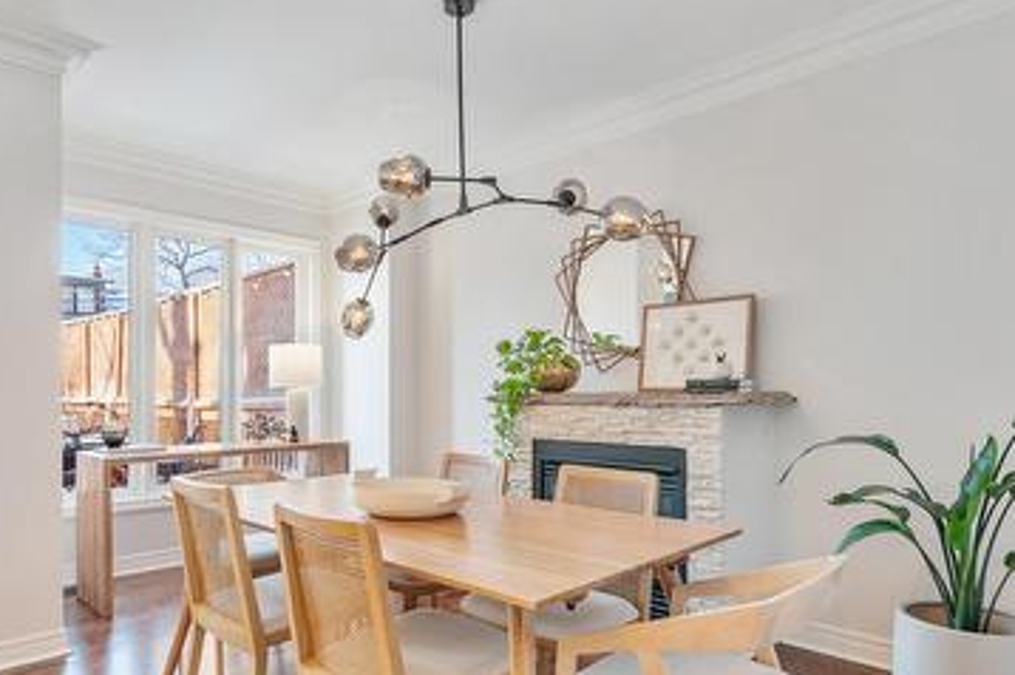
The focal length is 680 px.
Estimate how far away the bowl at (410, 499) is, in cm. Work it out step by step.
Edges: (355, 499), (465, 499)
Physical span ≈ 35.3 cm
Span in pixels = 465 - 355 = 110 px
Distance = focal length · physical span / span in pixels = 680 · 35.3 / 110 = 218.2 cm
